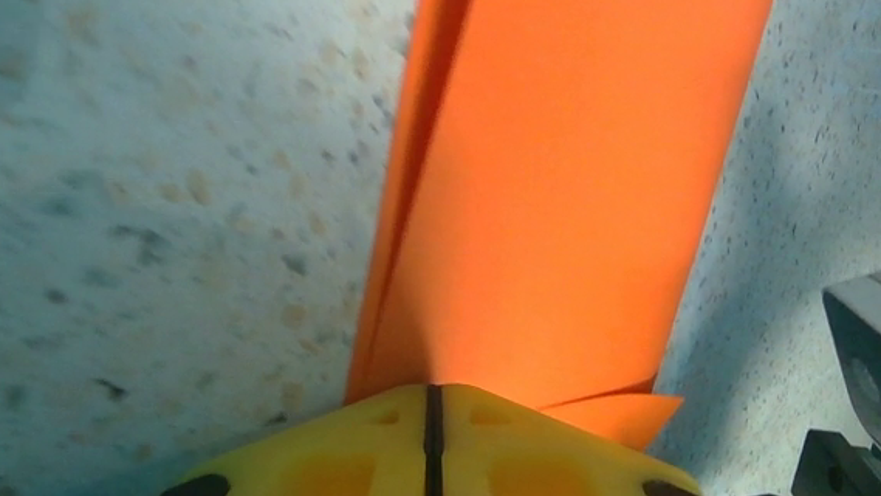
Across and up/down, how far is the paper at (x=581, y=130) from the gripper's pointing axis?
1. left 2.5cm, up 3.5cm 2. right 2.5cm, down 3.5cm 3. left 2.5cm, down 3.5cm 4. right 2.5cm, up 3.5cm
4.
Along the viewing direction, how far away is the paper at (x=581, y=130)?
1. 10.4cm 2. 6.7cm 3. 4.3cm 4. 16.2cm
1.
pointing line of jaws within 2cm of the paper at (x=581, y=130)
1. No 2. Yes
1.
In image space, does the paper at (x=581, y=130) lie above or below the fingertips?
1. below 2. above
2.
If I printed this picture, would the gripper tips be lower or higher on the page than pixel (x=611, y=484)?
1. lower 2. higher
2.
